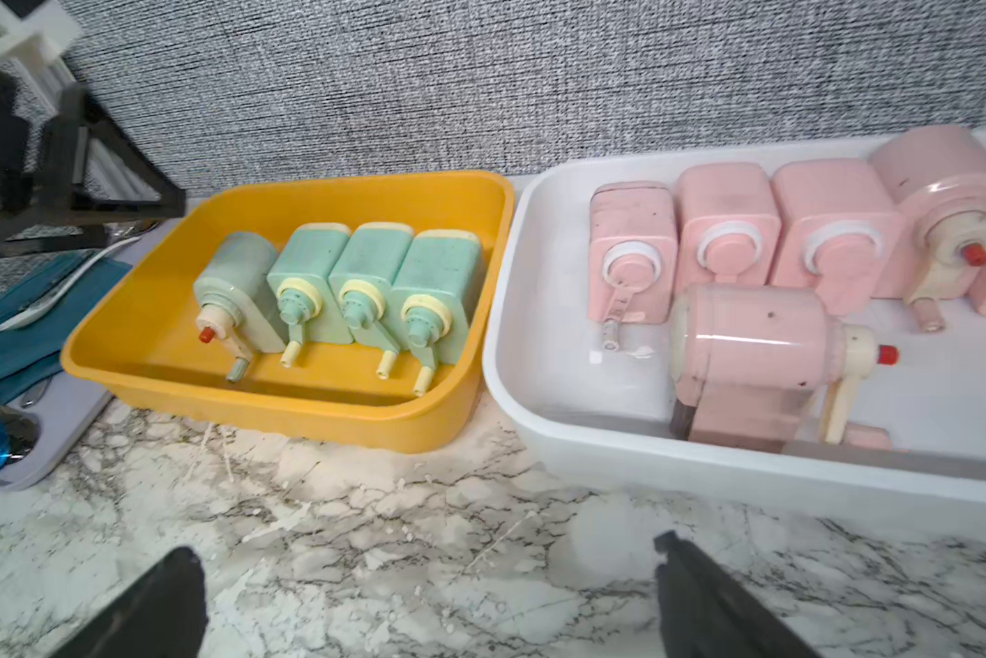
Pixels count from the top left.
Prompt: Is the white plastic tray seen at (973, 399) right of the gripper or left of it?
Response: right

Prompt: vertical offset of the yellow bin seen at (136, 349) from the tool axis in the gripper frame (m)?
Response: 0.138 down

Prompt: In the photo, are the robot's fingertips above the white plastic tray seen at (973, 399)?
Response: no

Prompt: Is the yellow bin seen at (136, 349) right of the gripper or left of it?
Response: left

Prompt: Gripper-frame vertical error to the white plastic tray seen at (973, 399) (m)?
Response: 0.071 down

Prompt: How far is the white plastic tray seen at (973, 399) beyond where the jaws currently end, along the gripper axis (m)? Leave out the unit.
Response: 0.153

